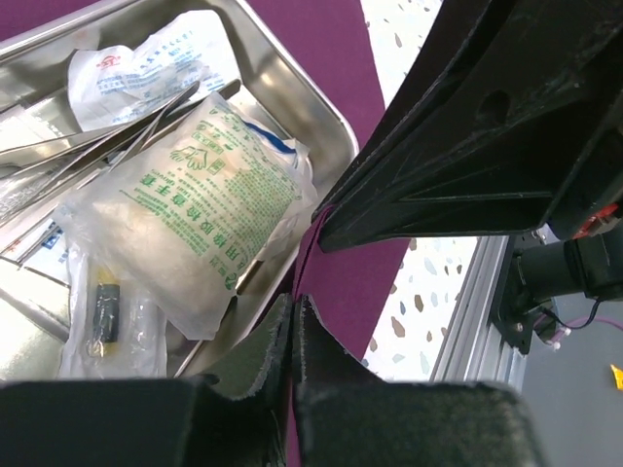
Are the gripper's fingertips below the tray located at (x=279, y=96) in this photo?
yes
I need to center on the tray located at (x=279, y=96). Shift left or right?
left
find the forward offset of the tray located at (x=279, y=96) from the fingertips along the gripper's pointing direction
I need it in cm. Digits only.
18.7
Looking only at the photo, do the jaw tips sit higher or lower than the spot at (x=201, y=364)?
higher
